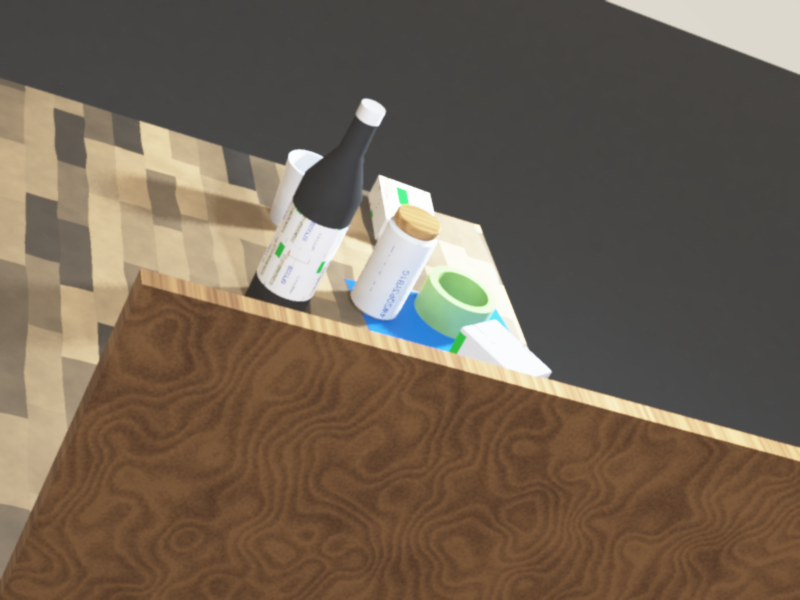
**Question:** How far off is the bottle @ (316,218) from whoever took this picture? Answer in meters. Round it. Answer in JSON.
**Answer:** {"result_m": 2.0}

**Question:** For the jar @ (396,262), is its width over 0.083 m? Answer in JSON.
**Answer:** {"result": false}

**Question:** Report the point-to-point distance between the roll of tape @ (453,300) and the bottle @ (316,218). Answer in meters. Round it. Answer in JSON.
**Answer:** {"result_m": 0.3}

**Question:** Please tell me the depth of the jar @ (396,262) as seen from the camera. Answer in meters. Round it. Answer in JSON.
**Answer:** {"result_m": 2.1}

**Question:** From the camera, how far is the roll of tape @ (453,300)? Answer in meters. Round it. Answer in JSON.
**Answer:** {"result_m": 2.2}

